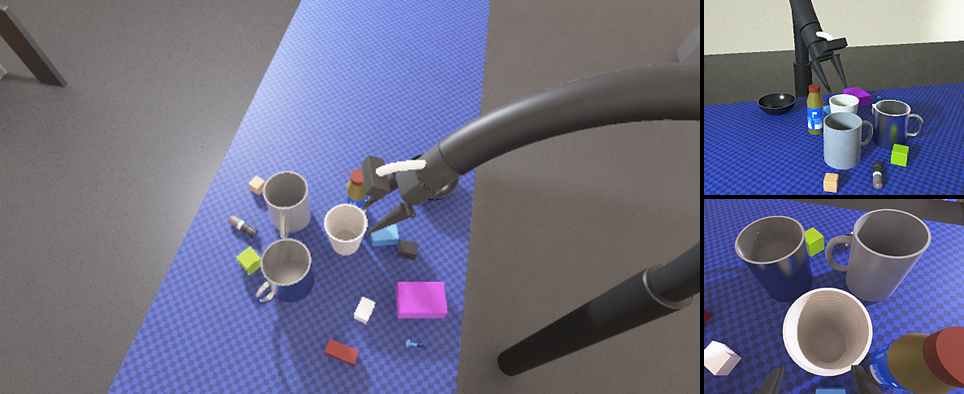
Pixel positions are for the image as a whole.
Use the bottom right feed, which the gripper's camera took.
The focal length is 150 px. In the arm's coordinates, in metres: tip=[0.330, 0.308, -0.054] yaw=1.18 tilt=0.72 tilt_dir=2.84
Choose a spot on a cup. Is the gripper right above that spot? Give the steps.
Cup: pixel (827, 332)
Where the gripper would land if lowered straight down: (819, 369)
Offset right in the picture ≈ 0.009 m
Offset up in the picture ≈ 0.052 m
Picture right, in the arm's axes = (cos(yaw), sin(yaw)) = (cos(1.18), sin(1.18)) = (0.381, 0.925)
Picture up, in the arm's axes = (-sin(yaw), cos(yaw)) = (-0.925, 0.381)
Move = offset right × picture right + offset up × picture up = 0.009 × (0.381, 0.925) + 0.052 × (-0.925, 0.381) = (-0.045, 0.028) m
Target = tip + move = (0.330, 0.308) + (-0.045, 0.028) = (0.285, 0.336) m
Distance to move = √((-0.045)² + 0.028²) = 0.053 m
Lined up (within 0.02 m)? 0.053 ≥ 0.02, so no
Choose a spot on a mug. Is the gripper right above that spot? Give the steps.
Mug: pixel (774, 246)
Where the gripper would land if lowered straight down: (819, 369)
Offset right in the picture ≈ -0.073 m
Offset up in the picture ≈ 0.190 m
Picture right, in the arm's axes = (cos(yaw), sin(yaw)) = (cos(1.18), sin(1.18)) = (0.381, 0.925)
Picture up, in the arm's axes = (-sin(yaw), cos(yaw)) = (-0.925, 0.381)
Move = offset right × picture right + offset up × picture up = -0.073 × (0.381, 0.925) + 0.190 × (-0.925, 0.381) = (-0.204, 0.005) m
Target = tip + move = (0.330, 0.308) + (-0.204, 0.005) = (0.126, 0.313) m
Distance to move = √((-0.204)² + 0.005²) = 0.204 m
Lined up (within 0.02 m)? 0.204 ≥ 0.02, so no
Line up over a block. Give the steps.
Block: pixel (718, 359)
Where the gripper would land if lowered straight down: (819, 369)
Offset right in the picture ≈ -0.131 m
Offset up in the picture ≈ 0.019 m
Picture right, in the arm's axes = (cos(yaw), sin(yaw)) = (cos(1.18), sin(1.18)) = (0.381, 0.925)
Picture up, in the arm's axes = (-sin(yaw), cos(yaw)) = (-0.925, 0.381)
Move = offset right × picture right + offset up × picture up = -0.131 × (0.381, 0.925) + 0.019 × (-0.925, 0.381) = (-0.067, -0.114) m
Target = tip + move = (0.330, 0.308) + (-0.067, -0.114) = (0.263, 0.194) m
Distance to move = √((-0.067)² + (-0.114)²) = 0.132 m
Already lined up (within 0.02 m)? 0.132 ≥ 0.02, so no
